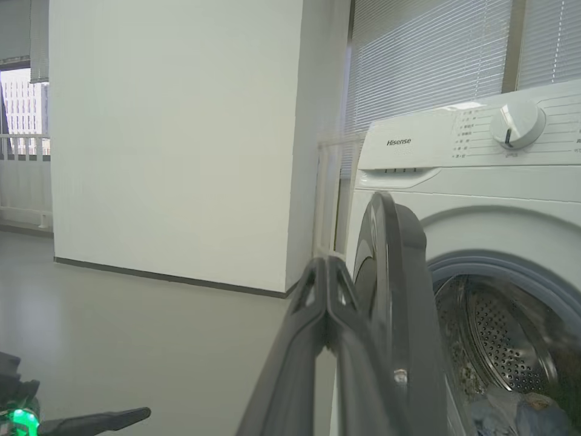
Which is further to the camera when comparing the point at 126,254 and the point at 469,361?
the point at 126,254

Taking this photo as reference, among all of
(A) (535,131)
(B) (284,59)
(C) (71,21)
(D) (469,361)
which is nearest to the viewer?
(A) (535,131)

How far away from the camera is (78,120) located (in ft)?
5.756

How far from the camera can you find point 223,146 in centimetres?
154.9

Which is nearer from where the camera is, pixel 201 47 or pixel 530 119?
pixel 530 119

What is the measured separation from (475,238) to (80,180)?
2.069 m

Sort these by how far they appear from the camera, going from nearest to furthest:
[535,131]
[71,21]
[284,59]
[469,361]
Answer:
[535,131] → [469,361] → [284,59] → [71,21]

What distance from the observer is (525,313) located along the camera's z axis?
0.314 metres

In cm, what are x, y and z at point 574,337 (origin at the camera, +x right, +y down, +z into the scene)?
(28.2, 12.0, 26.4)

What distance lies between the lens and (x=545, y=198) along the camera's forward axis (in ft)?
0.924

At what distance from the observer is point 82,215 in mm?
1847

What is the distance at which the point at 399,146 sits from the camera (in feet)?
1.470

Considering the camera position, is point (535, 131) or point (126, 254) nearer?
point (535, 131)

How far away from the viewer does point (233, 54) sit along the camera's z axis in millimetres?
1451

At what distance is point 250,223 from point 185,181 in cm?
42.2

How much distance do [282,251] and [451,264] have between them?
3.933 ft

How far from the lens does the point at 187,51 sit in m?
1.519

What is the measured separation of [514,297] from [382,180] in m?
0.242

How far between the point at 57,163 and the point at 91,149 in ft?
0.884

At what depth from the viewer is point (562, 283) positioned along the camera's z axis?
0.269 meters

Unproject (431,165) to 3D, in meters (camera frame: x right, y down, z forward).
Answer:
(0.197, -0.073, 0.399)

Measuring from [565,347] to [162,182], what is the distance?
1.744 meters

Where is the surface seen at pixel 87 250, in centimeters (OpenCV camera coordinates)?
(-122.2, 19.6, 188.6)
